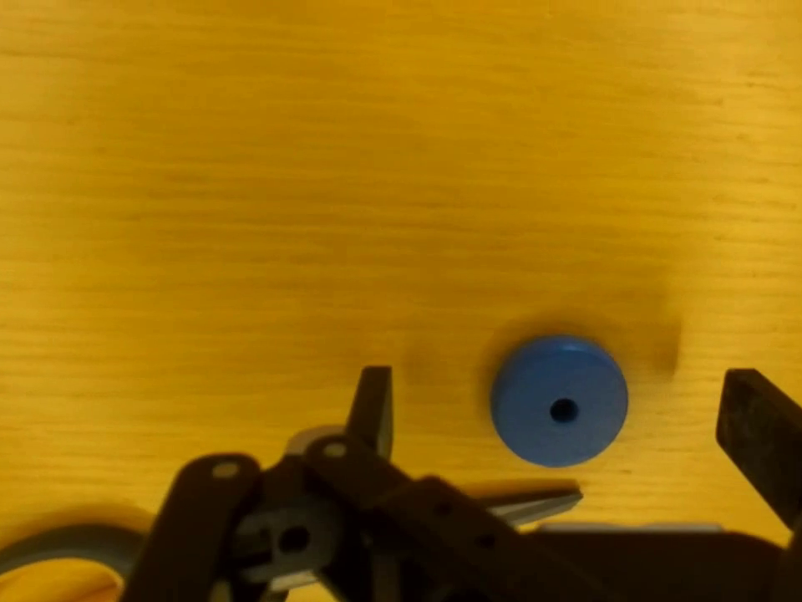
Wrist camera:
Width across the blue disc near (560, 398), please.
I'd put it at 3.7 centimeters.
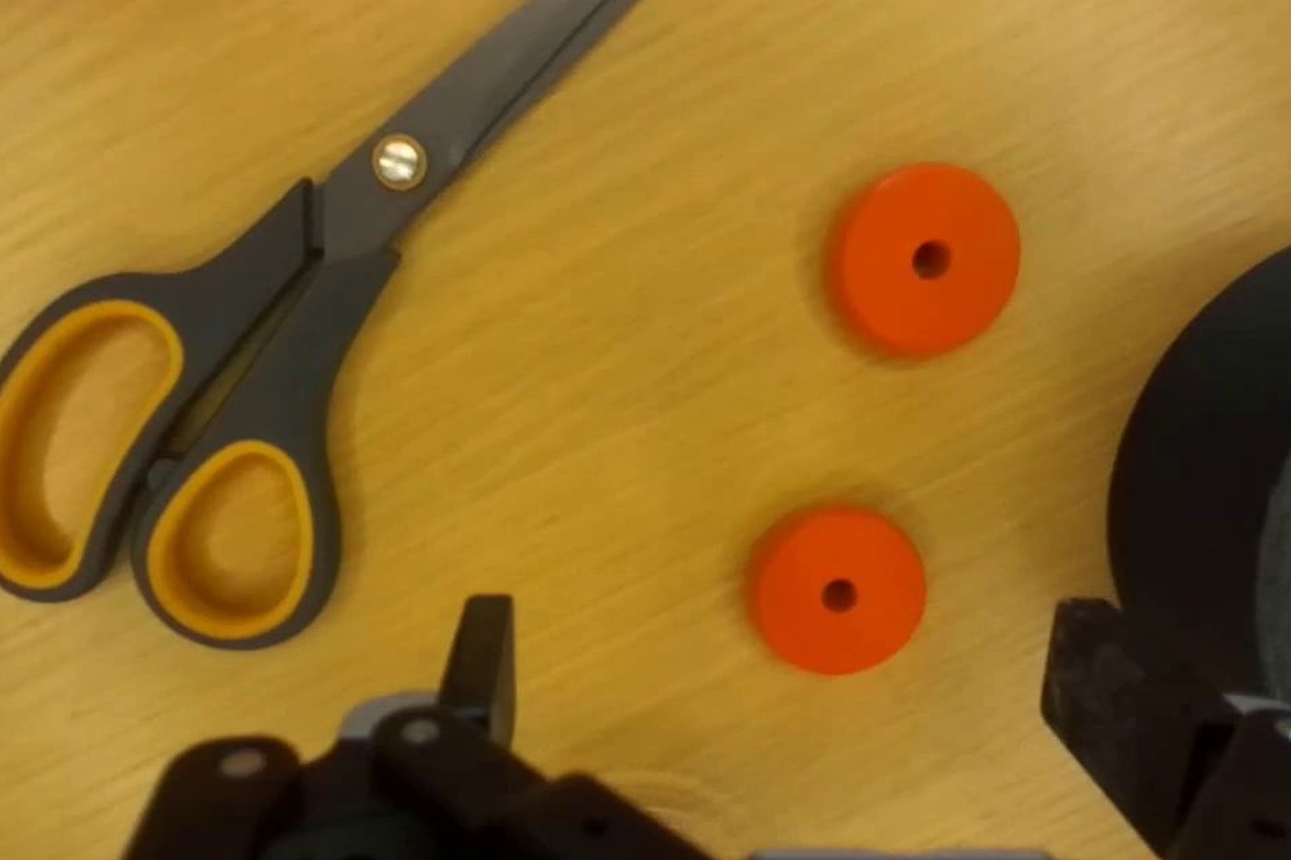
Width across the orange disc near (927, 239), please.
I'd put it at 3.7 centimeters.
